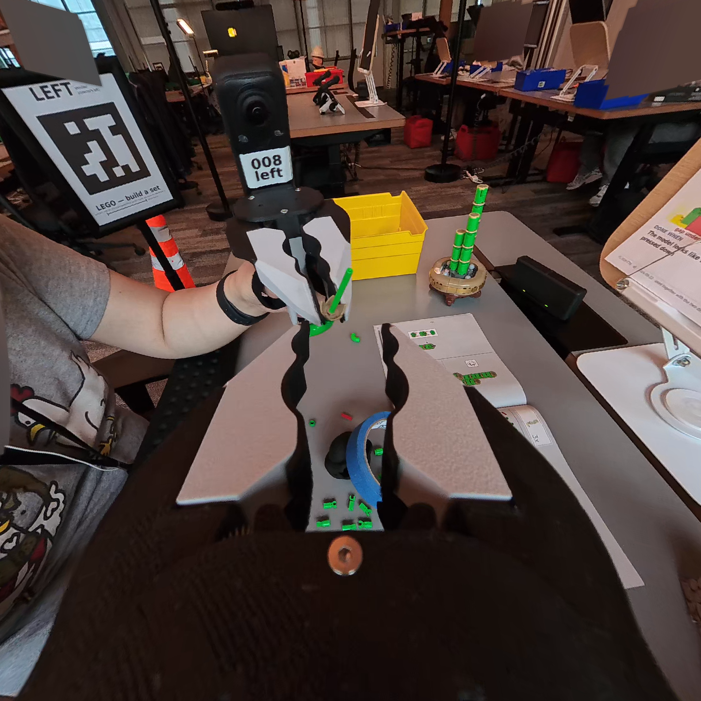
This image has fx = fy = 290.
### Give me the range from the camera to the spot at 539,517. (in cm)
Approximately 5.9 cm

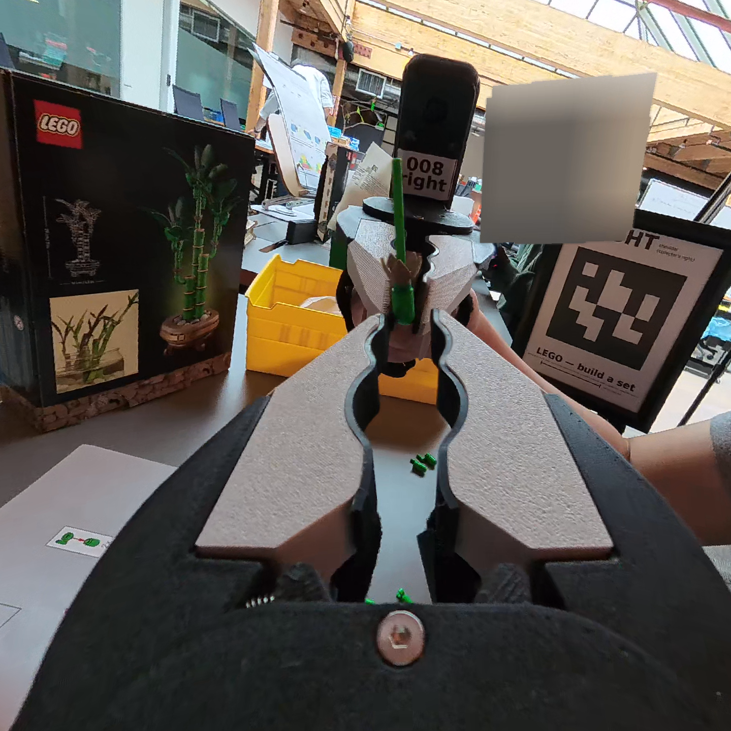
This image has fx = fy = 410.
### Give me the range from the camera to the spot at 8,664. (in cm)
Approximately 23.1 cm

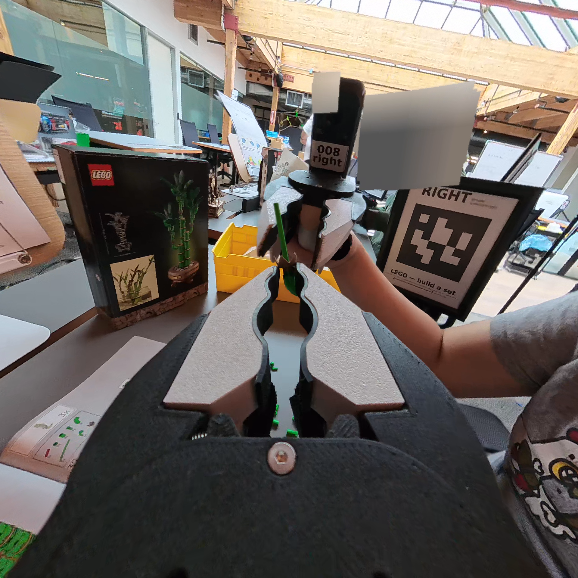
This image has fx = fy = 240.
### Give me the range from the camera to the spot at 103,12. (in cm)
Approximately 378.9 cm

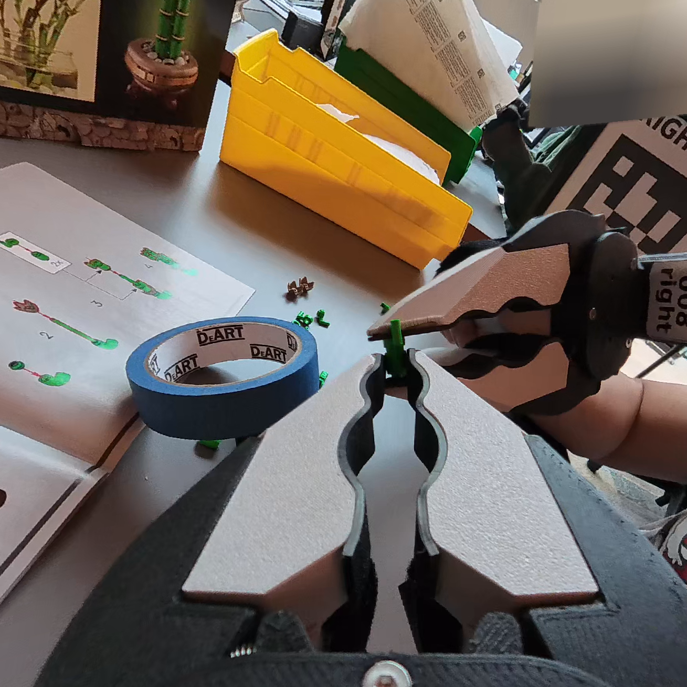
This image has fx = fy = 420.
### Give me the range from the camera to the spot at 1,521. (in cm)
Approximately 17.7 cm

